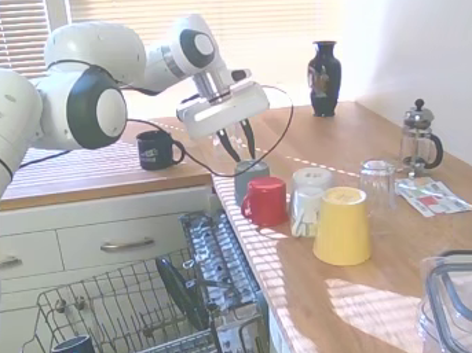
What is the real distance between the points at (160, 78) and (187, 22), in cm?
13.7
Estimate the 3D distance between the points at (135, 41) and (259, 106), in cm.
38.1
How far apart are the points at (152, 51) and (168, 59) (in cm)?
4.8
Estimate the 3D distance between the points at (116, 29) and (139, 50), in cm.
5.0
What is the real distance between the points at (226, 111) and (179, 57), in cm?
18.2
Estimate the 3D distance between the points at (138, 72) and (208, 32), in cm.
31.2
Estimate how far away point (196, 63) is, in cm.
108.2
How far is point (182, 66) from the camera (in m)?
1.082
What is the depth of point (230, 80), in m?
1.170
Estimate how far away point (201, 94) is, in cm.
118.4
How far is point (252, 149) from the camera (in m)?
1.219
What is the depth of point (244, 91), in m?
1.193
